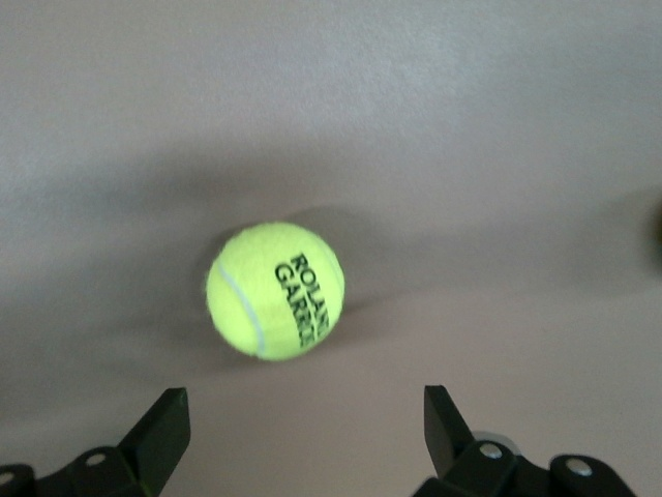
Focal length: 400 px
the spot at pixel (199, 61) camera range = 0.198 metres
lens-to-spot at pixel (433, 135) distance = 0.215 metres
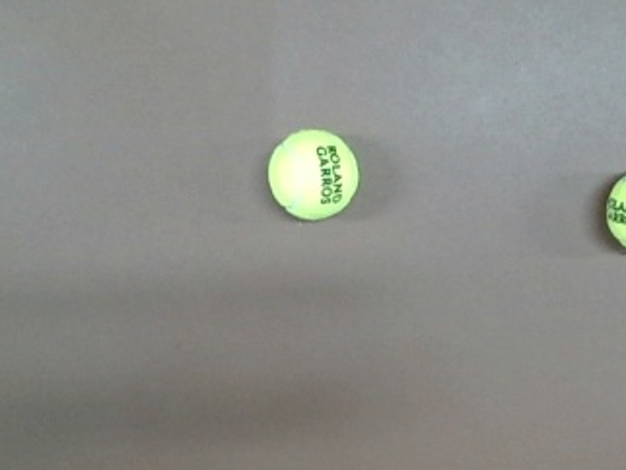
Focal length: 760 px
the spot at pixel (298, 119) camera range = 0.628 metres
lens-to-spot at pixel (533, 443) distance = 0.628 metres
